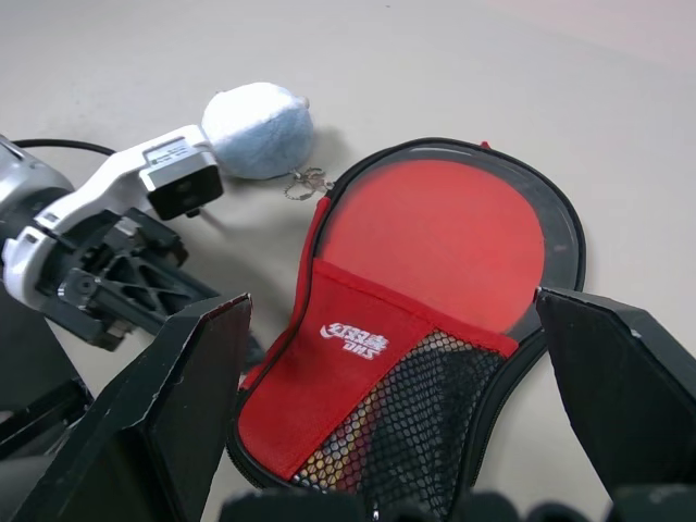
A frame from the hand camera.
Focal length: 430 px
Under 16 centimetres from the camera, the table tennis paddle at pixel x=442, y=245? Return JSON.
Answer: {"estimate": false}
